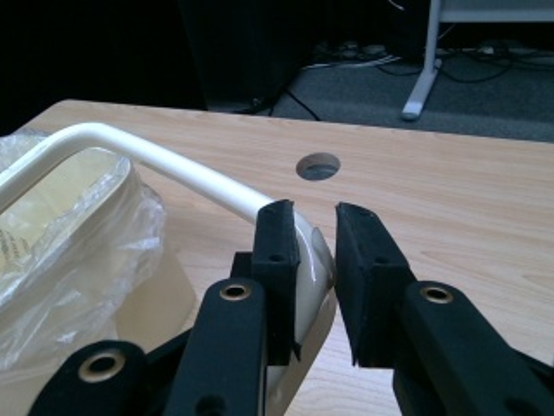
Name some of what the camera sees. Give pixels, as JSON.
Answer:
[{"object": "clear plastic bag", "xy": [78, 260]}, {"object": "white tube", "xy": [177, 169]}]

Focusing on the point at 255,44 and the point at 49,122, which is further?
the point at 255,44

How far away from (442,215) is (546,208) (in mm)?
87

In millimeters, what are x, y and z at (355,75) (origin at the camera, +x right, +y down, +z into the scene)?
(394, -661, 1869)

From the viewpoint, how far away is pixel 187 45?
1.49 m

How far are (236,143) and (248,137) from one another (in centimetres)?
1.7

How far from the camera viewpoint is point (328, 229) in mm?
356

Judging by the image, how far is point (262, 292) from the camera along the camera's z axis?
0.232ft

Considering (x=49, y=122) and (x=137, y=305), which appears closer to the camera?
(x=137, y=305)

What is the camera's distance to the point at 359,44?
208.1cm

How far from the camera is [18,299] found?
187mm

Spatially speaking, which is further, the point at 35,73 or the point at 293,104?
the point at 293,104

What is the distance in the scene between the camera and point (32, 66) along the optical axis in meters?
1.12

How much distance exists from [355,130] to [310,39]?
5.763 ft

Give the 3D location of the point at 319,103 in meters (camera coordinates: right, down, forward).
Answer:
(0.198, -0.488, 1.751)

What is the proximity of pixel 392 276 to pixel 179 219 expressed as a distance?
357mm

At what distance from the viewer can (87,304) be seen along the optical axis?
202mm

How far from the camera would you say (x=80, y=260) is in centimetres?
21.0
